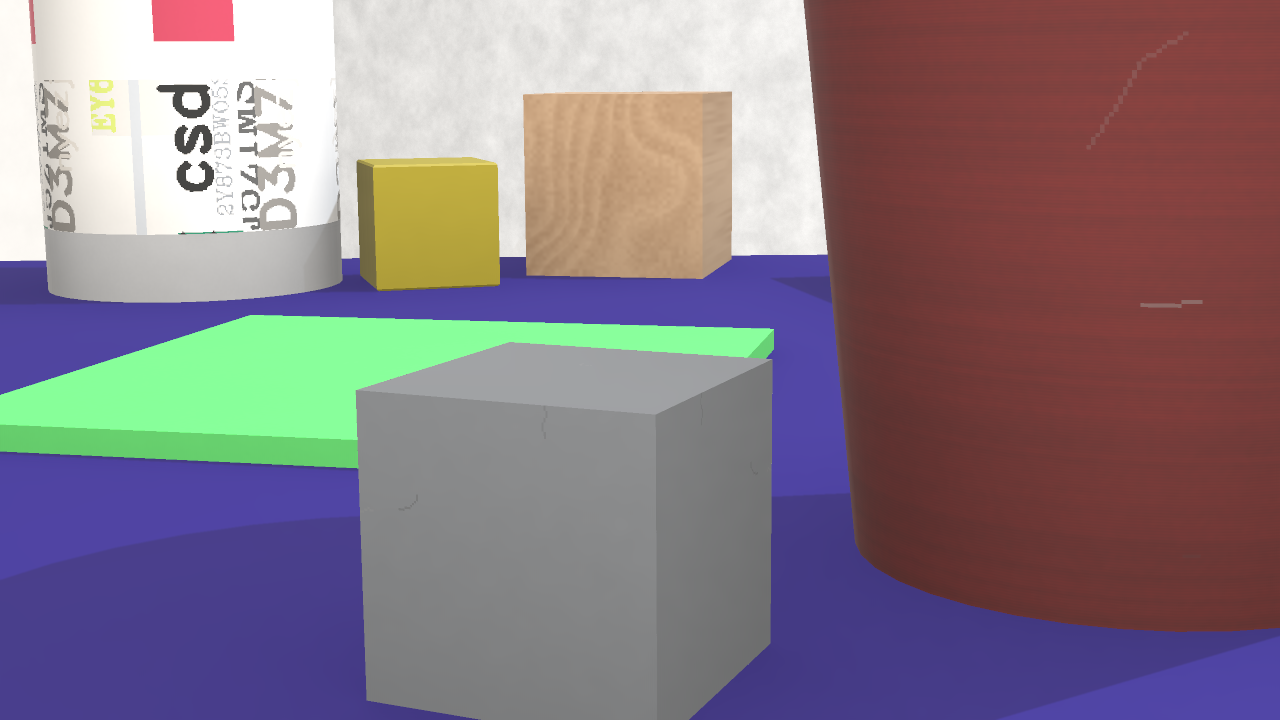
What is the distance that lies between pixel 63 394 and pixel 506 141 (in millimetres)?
3069

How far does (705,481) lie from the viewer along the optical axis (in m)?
0.130

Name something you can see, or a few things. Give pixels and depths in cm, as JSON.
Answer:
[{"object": "block", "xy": [428, 223], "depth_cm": 38.7}]

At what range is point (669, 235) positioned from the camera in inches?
15.98

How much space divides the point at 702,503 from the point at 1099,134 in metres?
0.046

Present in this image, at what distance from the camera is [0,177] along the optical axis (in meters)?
3.124

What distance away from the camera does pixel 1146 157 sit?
138 millimetres

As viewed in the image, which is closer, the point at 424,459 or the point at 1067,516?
the point at 424,459

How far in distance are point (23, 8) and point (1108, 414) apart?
10.760ft

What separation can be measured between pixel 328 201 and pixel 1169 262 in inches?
11.01

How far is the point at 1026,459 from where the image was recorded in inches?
5.88

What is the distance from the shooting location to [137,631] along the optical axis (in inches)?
5.95

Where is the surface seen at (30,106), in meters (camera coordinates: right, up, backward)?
(-1.149, 0.478, -3.160)

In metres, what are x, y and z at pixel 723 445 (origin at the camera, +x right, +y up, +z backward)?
(0.007, -0.007, -0.133)

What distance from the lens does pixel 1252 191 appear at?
138 millimetres

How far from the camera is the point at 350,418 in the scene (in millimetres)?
226

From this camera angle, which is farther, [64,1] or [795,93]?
[795,93]

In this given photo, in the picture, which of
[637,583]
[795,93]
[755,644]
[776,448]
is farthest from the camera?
[795,93]
